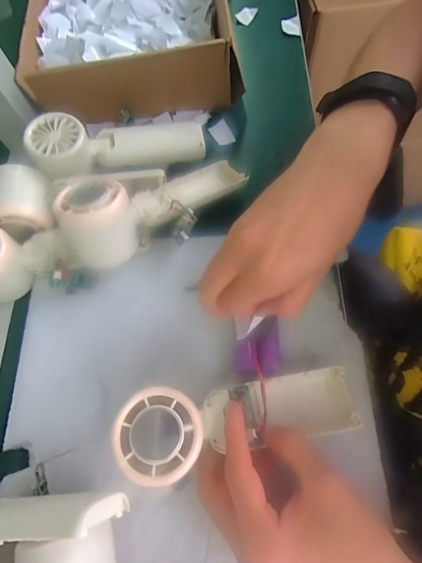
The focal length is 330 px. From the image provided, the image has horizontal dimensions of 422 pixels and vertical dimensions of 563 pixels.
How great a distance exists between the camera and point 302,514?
0.569 feet

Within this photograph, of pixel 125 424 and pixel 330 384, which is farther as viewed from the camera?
pixel 330 384

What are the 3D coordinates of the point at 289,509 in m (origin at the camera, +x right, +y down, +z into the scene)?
(0.043, 0.126, 0.180)

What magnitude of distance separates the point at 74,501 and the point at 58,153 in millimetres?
271

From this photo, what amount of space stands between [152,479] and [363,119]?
254mm

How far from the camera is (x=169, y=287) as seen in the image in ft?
0.952

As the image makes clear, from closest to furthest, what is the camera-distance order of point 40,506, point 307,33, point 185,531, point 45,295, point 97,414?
point 40,506 < point 185,531 < point 97,414 < point 45,295 < point 307,33

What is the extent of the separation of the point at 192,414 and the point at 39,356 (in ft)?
0.492

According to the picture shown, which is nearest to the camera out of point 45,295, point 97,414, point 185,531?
point 185,531

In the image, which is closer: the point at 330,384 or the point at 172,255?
the point at 330,384

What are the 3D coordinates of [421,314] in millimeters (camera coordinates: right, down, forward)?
(210, 33, 324)

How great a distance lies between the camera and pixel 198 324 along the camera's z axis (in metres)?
0.277

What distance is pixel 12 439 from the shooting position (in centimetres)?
25.2

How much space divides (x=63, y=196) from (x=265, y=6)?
0.382 metres

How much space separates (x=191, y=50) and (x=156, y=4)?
15.4cm

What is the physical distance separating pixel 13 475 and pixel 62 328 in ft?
0.371

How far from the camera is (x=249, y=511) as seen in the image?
0.177 m

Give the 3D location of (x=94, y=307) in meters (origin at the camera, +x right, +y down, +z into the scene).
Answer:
(-0.102, 0.023, 0.285)

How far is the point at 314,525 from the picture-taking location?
0.562ft

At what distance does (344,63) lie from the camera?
2.048ft

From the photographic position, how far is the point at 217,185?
310 millimetres

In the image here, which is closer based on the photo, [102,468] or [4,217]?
[102,468]

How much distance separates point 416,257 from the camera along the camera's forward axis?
1.174ft
